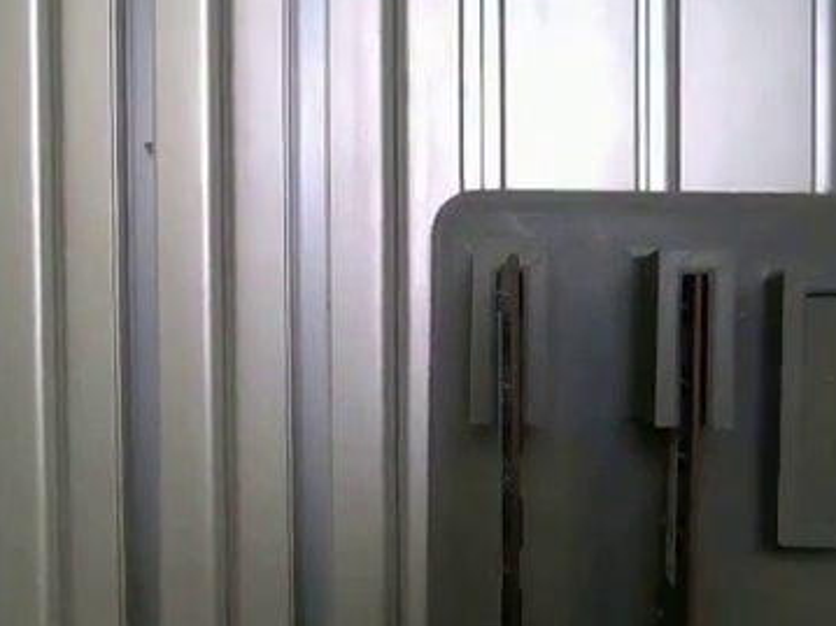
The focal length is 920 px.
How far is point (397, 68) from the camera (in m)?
0.206
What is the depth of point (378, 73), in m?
0.206
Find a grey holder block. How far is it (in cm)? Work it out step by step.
Position in the image: (823, 313)
Opposite edges: (819, 282), (819, 548)
Size in the image = 548 − 282 = 266 px
Actual size ≈ 5.5 cm
Depth = focal length × actual size ÷ size in the image = 920 × 5.5 ÷ 266 = 19.0 cm
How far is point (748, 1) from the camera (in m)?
0.202
